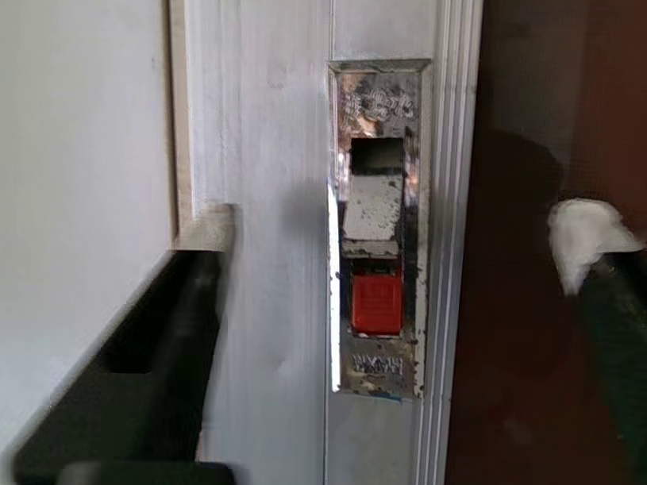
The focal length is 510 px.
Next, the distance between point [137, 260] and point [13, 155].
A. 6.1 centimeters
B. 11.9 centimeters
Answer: B. 11.9 centimeters
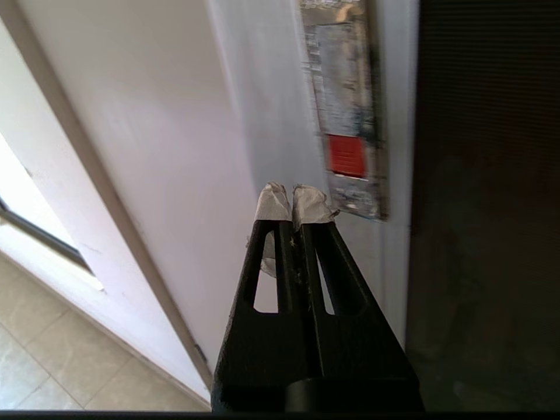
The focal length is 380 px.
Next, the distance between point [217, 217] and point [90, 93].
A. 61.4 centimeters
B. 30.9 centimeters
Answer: B. 30.9 centimeters
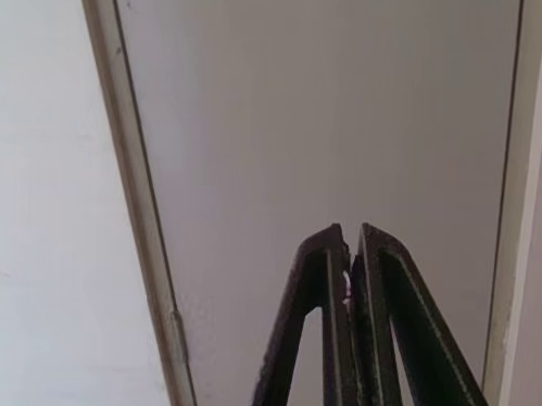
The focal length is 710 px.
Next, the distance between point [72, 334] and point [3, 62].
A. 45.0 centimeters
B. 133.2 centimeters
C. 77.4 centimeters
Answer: A. 45.0 centimeters
